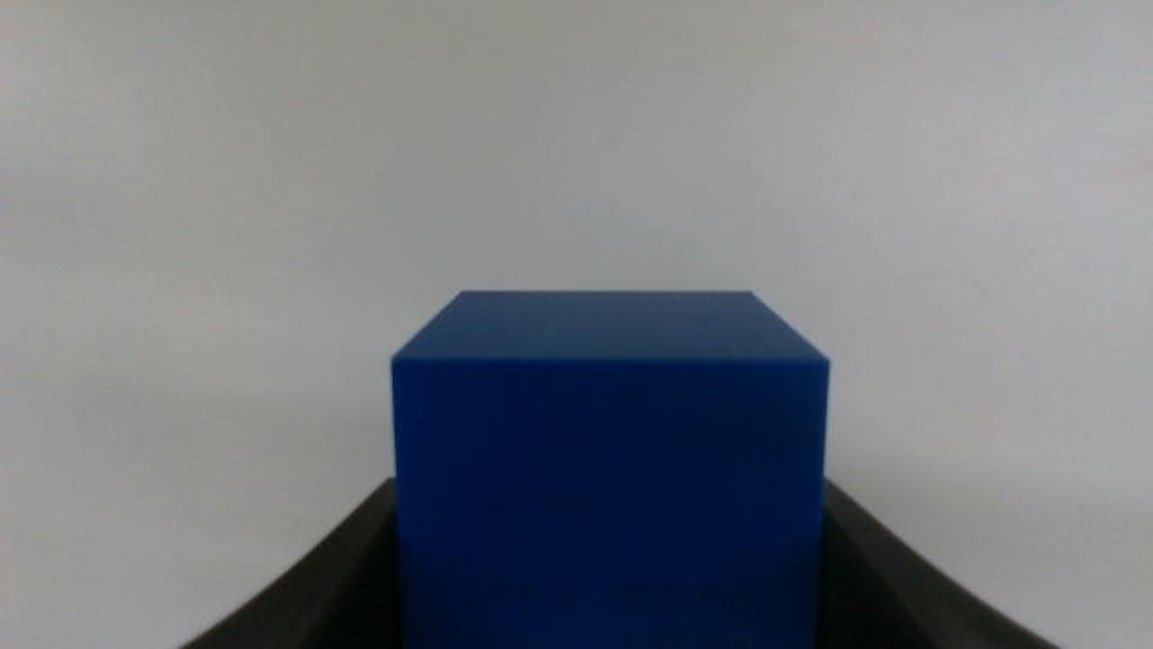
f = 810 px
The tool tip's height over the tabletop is 17.9 cm.
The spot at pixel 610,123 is 0.0 cm above the tabletop.
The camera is 29.7 cm above the tabletop.
